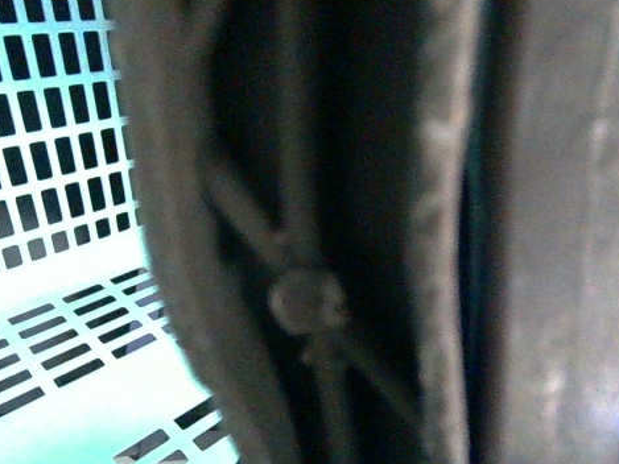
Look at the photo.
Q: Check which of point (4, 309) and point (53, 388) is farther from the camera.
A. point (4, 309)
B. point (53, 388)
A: A
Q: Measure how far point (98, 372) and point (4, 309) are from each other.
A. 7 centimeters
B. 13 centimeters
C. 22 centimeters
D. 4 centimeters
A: A
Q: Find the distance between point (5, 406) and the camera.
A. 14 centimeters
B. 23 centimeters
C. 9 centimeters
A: B
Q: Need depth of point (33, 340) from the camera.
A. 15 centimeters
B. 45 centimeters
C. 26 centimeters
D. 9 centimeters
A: C
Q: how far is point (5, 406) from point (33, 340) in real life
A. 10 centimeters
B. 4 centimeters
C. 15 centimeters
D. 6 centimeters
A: B
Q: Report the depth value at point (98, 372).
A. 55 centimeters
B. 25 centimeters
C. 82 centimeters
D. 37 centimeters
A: B
